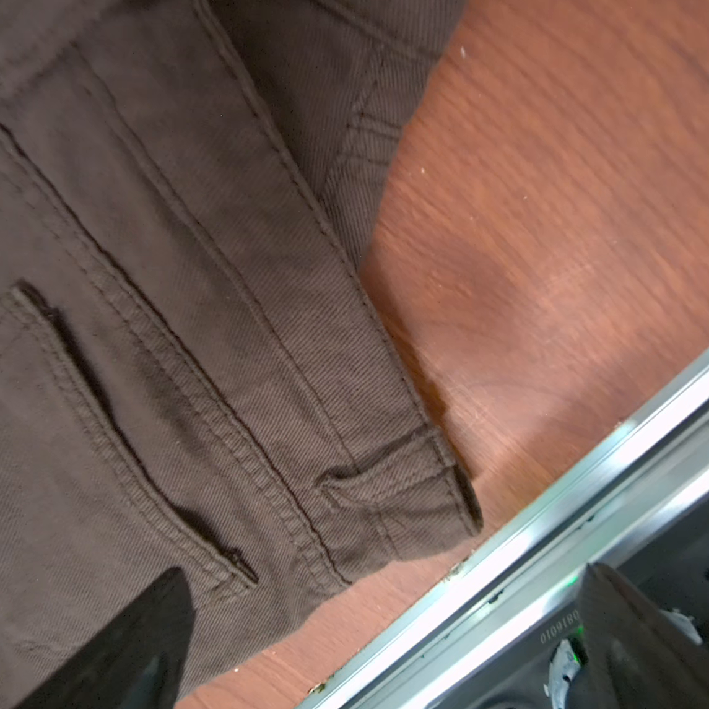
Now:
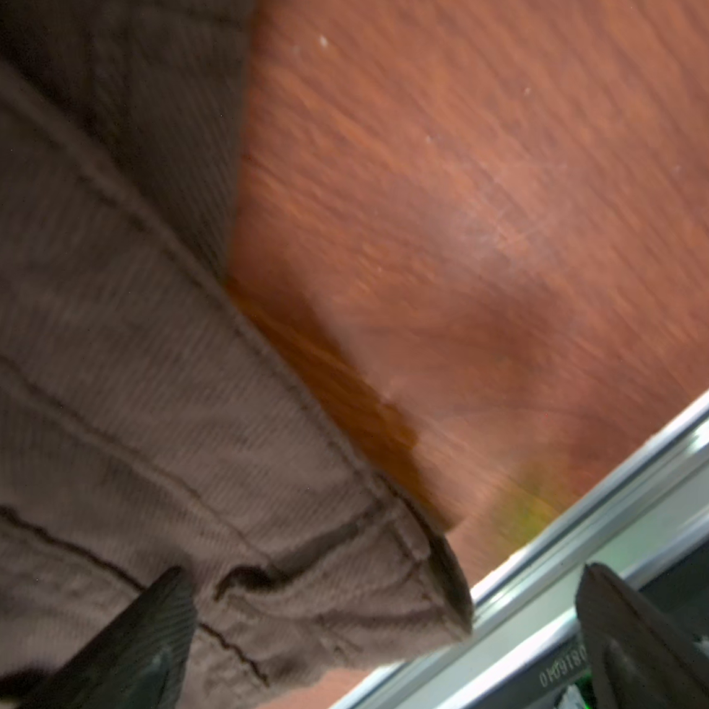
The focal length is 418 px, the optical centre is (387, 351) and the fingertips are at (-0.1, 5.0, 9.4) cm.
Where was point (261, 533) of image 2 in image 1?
[352, 436]
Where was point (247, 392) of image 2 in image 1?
[362, 339]
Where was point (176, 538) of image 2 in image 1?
[302, 434]
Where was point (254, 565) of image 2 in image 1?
[343, 465]
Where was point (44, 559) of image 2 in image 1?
[231, 430]
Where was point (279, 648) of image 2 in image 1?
[347, 541]
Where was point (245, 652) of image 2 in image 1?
[324, 539]
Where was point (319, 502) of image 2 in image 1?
[390, 419]
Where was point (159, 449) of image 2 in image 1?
[310, 367]
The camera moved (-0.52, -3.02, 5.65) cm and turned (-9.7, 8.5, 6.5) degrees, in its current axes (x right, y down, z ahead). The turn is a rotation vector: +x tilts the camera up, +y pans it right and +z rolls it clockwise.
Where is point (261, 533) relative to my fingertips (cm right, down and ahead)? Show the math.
In image 1: (352, 436)
Lens distortion: small
With the camera's turn undone = (352, 436) rotated by (9.7, -8.5, -6.5) degrees = (296, 372)
Disparity in y = 372 - 533 = -161 px
Pixels from centre = 372 - 351 = 21 px
Depth = (focal length * move down - pixels from centre * move ahead) / disparity = (418 * (-3.02) - 21 * 5.65) / (-161) = (-1262.36 - 118.65) / (-161) = -1381.01 / (-161) = 8.6 cm
Right of the camera ≈ -2.6 cm
Down from the camera ≈ 3.5 cm
From the fingertips = (right, down, depth) - fingertips = (-2.6, 3.5, 8.6) - (-0.1, 5.0, 9.4) = (-2.5, -1.5, -0.8) cm
Would closing now pinch that exact spot? maybe
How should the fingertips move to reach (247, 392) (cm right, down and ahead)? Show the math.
In image 1: (362, 339)
Lens distortion: small
With the camera's turn undone = (362, 339) rotated by (9.7, -8.5, -6.5) degrees = (292, 273)
Disparity in y = 273 - 392 = -119 px
Pixels from centre = 273 - 351 = -78 px
Depth = (focal length * move down - pixels from centre * move ahead) / disparity = (418 * (-3.02) - (-78) * 5.65) / (-119) = (-1262.36 - (-440.7)) / (-119) = -821.66 / (-119) = 6.9 cm
Right of the camera = (x - centre x) * depth / focal length = (247 - 387) * 6.9 / 418 = -2.3 cm
Down from the camera = (y - centre y) * depth / focal length = (392 - 351) * 6.9 / 418 = 0.7 cm
From the fingertips = (right, down, depth) - fingertips = (-2.3, 0.7, 6.9) - (-0.1, 5.0, 9.4) = (-2.2, -4.3, -2.5) cm
Would closing now pinch that exact spot? no
